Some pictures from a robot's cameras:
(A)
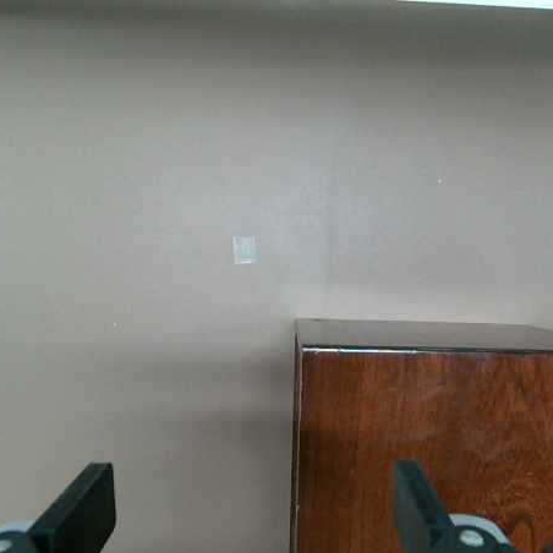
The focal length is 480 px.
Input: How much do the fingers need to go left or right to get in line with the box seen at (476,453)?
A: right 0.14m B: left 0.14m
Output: A
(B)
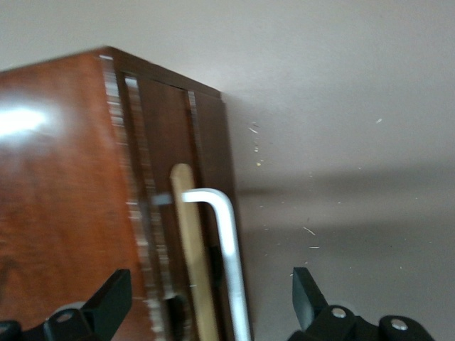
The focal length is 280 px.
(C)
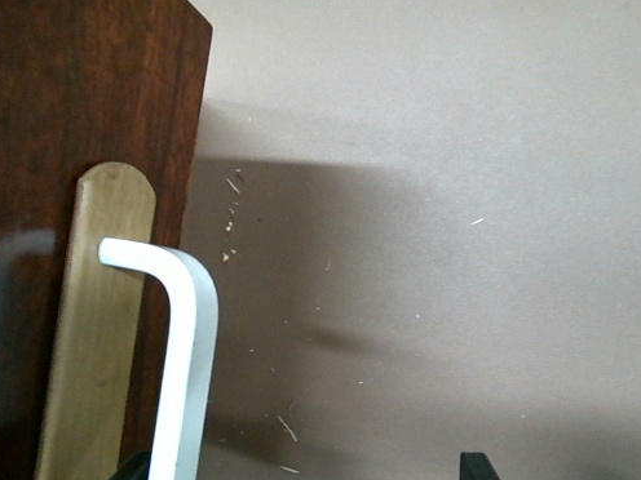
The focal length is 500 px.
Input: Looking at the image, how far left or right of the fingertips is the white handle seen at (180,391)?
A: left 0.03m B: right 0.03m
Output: A
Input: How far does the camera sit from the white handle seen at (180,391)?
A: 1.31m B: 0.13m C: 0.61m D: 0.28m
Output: B
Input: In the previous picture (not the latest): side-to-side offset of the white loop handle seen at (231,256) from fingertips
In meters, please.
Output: Right 0.01m
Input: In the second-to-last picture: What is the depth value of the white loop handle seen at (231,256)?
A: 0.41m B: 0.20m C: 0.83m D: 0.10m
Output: B
